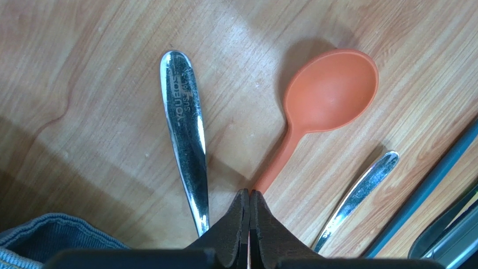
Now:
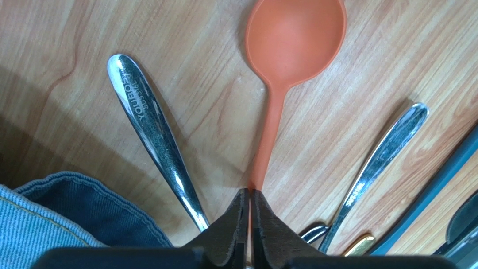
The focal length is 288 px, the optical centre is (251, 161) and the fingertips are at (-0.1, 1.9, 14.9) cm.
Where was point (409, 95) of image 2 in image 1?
[381, 141]
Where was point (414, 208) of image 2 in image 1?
[382, 237]
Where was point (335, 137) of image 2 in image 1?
[316, 177]
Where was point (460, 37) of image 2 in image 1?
[424, 93]
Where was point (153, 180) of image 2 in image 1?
[141, 217]
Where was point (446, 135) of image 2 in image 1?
[411, 174]
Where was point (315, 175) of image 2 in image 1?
[296, 211]
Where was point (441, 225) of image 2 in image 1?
[403, 251]
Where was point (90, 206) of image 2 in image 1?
[74, 246]
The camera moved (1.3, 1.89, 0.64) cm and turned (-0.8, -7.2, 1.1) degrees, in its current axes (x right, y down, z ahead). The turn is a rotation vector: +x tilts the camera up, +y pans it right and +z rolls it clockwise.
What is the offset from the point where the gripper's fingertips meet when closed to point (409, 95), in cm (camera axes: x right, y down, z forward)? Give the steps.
In image 1: (381, 141)
Lens distortion: small
Without the rotation = (381, 141) rotated by (0.8, 7.2, -1.1) degrees = (427, 132)
Shift in y = 132 − 95 = 37 px
Pixels from centre = 132 − 161 = -29 px
Depth = (focal length × move down − pixels from centre × move ahead) ÷ shift = (288 × 1.89 − (-29) × 0.64) ÷ 37 = (544.32 − (-18.56)) ÷ 37 = 562.88 ÷ 37 = 15.2 cm
Right of the camera = (x − centre x) × depth ÷ focal length = (409 − 251) × 15.2 ÷ 288 = 8.3 cm
Down from the camera = (y − centre y) × depth ÷ focal length = (95 − 161) × 15.2 ÷ 288 = -3.5 cm
From the fingertips = (right, down, depth) − fingertips = (8.3, -3.5, 15.2) − (-0.1, 1.9, 14.9) = (8.4, -5.4, 0.3) cm
Would closing now pinch that exact spot? no
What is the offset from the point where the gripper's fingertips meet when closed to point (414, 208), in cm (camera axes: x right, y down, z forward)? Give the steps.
In image 1: (382, 237)
Lens distortion: small
Without the rotation = (382, 237) rotated by (0.8, 7.2, -1.1) degrees = (430, 235)
Shift in y = 235 − 208 = 27 px
Pixels from centre = 235 − 161 = 74 px
Depth = (focal length × move down − pixels from centre × move ahead) ÷ shift = (288 × 1.89 − 74 × 0.64) ÷ 27 = (544.32 − 47.36) ÷ 27 = 496.96 ÷ 27 = 18.4 cm
Right of the camera = (x − centre x) × depth ÷ focal length = (414 − 251) × 18.4 ÷ 288 = 10.4 cm
Down from the camera = (y − centre y) × depth ÷ focal length = (208 − 161) × 18.4 ÷ 288 = 3.0 cm
From the fingertips = (right, down, depth) − fingertips = (10.4, 3.0, 18.4) − (-0.1, 1.9, 14.9) = (10.5, 1.1, 3.5) cm
Would closing now pinch that exact spot? no
